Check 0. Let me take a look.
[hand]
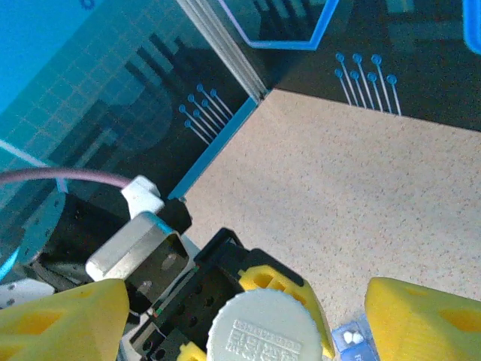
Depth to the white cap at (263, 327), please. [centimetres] 10.5 cm
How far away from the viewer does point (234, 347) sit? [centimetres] 10.2 cm
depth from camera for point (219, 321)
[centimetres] 10.7 cm
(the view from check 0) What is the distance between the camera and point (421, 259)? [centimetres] 39.9 cm
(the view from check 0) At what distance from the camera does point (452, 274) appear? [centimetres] 37.1 cm
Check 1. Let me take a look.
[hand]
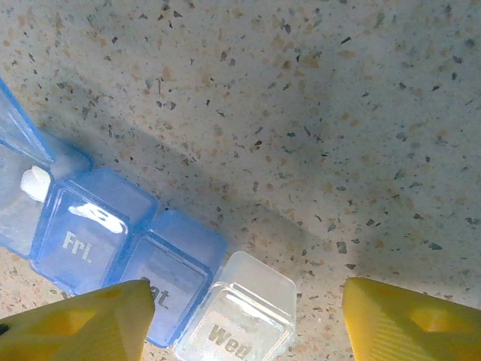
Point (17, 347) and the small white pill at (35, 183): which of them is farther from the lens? the small white pill at (35, 183)
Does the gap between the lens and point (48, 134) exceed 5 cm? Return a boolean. true
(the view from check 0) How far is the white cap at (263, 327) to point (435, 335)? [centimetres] 5.8 cm
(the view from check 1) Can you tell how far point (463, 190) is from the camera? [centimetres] 8.6 cm
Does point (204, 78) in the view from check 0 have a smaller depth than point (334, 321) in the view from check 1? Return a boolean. false
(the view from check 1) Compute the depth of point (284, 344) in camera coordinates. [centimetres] 8.9 cm
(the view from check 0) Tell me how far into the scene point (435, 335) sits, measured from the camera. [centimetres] 6.2 cm
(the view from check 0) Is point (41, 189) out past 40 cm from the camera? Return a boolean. true
